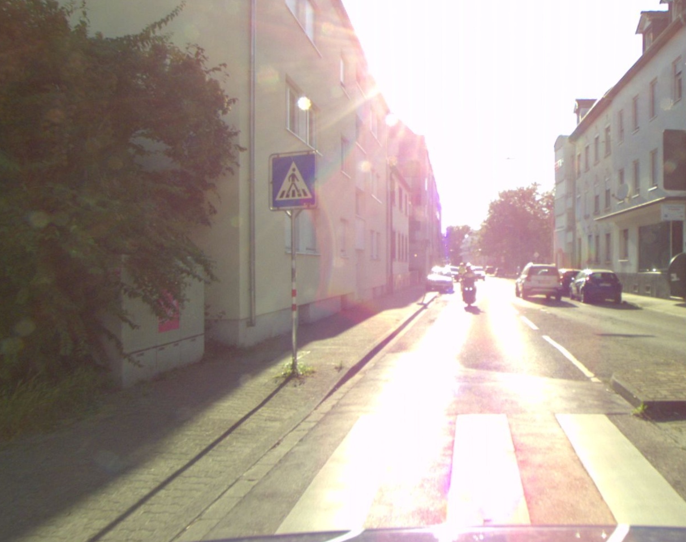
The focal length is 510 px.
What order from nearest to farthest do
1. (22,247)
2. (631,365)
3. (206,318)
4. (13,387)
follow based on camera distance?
(22,247), (13,387), (206,318), (631,365)

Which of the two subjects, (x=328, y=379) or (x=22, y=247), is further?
(x=328, y=379)

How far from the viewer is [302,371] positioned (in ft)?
26.3

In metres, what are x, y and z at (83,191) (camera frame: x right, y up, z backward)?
(-2.82, 0.90, -6.61)

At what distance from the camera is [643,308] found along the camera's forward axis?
73.7 ft

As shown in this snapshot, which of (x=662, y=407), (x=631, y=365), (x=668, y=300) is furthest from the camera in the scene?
(x=668, y=300)

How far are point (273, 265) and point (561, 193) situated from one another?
36.0 metres

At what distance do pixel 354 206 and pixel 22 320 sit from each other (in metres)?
13.8

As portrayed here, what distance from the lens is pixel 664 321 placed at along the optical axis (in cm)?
1993

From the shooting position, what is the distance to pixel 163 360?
775 cm

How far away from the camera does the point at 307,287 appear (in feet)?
44.6

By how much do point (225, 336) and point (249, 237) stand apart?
72.0 inches

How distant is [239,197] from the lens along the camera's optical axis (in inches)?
384

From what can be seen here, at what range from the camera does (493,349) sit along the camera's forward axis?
14.9 metres

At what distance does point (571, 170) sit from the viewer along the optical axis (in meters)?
38.8

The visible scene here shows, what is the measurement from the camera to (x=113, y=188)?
23.5 ft

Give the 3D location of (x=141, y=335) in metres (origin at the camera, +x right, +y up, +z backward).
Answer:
(-2.45, -0.83, -7.27)

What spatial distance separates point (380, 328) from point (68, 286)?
8.65 meters

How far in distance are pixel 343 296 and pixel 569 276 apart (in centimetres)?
3344

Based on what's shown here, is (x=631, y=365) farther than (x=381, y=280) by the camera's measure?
No

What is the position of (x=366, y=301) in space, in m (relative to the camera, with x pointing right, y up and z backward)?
(1.17, -1.26, -21.51)

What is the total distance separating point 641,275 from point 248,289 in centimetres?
2092

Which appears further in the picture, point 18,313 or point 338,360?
point 338,360
